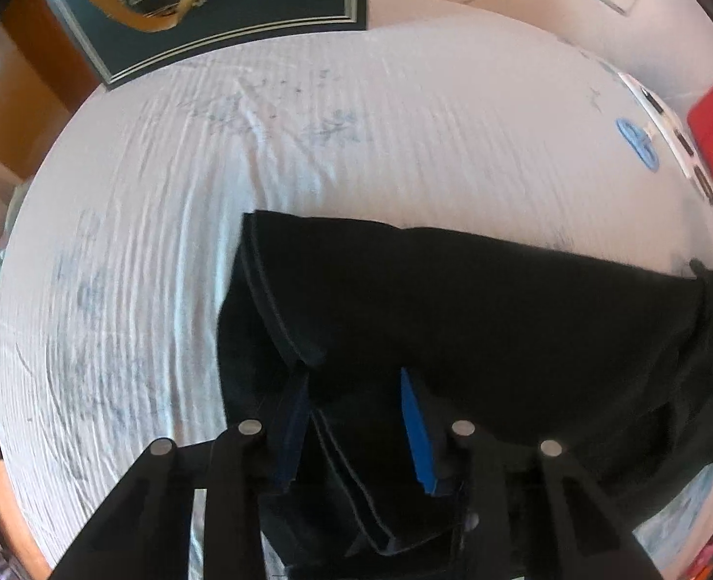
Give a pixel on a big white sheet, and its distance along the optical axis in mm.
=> column 305, row 169, 146 mm
